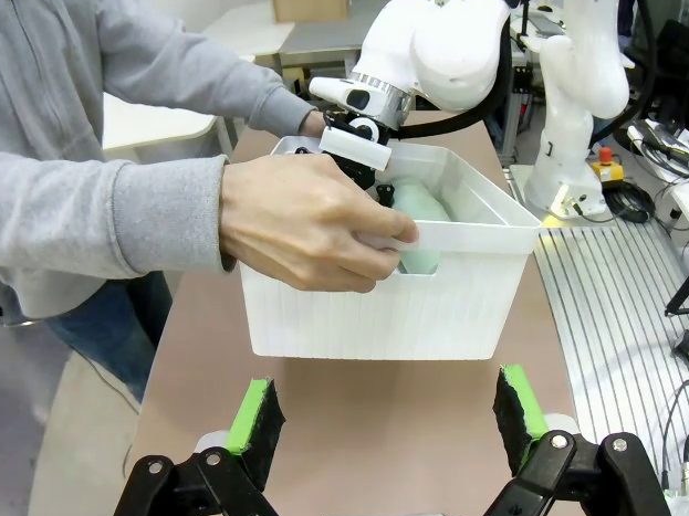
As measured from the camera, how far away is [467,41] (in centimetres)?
28.6

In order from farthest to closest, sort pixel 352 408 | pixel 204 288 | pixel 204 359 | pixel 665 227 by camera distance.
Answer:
pixel 665 227 → pixel 204 288 → pixel 204 359 → pixel 352 408

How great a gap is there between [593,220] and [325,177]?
2.824ft

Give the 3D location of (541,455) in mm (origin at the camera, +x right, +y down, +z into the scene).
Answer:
(48, 48, 80)

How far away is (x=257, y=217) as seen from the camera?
24.1cm

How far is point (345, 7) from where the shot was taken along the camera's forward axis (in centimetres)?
192.4

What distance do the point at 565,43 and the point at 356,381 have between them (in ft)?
2.45

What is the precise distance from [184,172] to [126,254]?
0.232 ft

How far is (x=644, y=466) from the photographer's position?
6.8 cm

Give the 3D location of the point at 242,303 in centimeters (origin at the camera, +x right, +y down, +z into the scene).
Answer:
(-16.2, 7.1, 61.9)

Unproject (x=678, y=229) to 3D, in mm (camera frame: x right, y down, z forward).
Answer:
(898, -91, 809)

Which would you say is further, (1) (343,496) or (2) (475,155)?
(2) (475,155)

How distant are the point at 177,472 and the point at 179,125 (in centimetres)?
117.4

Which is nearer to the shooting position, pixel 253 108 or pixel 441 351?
pixel 441 351

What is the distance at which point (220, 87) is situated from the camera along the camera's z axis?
0.52 meters

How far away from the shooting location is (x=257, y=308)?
354mm

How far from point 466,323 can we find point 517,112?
6.394 feet

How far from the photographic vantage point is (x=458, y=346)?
37.6 cm

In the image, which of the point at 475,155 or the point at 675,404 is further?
the point at 475,155

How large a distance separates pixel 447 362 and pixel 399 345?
180 millimetres

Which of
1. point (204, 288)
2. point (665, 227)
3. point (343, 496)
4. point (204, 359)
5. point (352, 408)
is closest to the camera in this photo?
point (343, 496)

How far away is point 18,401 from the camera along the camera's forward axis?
1.47m

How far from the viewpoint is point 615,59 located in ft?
1.83
